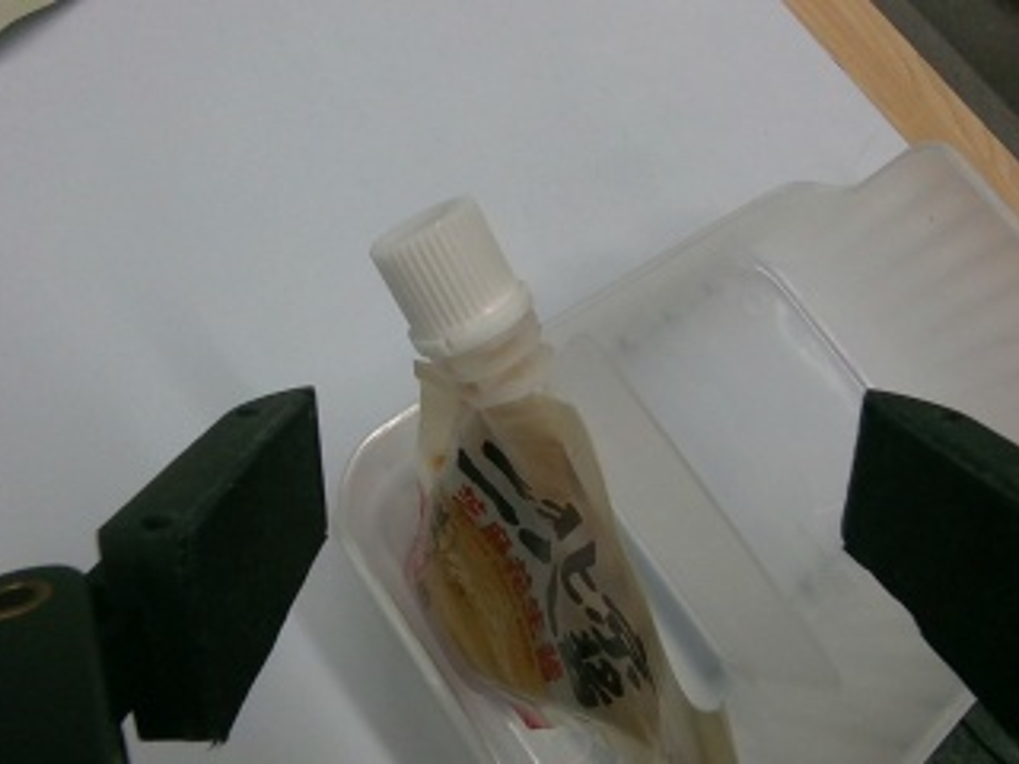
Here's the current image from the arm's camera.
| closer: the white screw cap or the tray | the white screw cap |
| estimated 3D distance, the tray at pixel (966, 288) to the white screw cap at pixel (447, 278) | 9 inches |
